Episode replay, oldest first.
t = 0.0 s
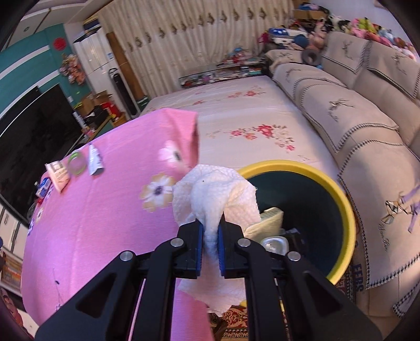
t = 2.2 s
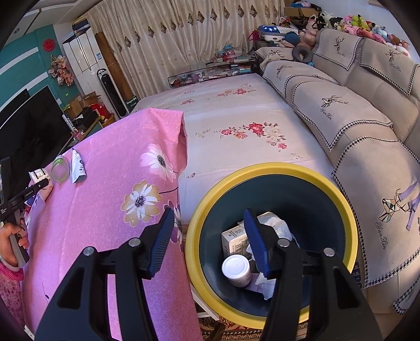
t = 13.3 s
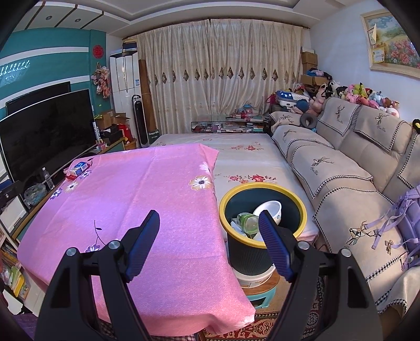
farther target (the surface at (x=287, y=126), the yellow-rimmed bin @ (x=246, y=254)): the surface at (x=287, y=126)
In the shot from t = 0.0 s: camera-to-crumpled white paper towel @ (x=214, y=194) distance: 11 cm
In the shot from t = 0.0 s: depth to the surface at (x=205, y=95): 174 cm
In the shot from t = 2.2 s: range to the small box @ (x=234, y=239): 25 cm
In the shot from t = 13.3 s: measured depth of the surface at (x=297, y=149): 128 cm
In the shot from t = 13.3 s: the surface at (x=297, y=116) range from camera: 184 cm
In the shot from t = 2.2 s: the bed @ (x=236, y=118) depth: 119 cm
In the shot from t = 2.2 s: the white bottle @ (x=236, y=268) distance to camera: 23 cm
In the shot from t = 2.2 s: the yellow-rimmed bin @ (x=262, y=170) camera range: 24 cm
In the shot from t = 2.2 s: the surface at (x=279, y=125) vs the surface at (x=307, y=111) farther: the surface at (x=279, y=125)
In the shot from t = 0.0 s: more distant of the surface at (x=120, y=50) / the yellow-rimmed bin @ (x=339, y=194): the surface at (x=120, y=50)
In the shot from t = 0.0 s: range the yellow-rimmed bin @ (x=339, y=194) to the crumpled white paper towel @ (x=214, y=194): 21 cm
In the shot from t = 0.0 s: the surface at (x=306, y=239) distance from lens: 28 cm
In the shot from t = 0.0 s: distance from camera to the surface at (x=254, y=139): 102 cm
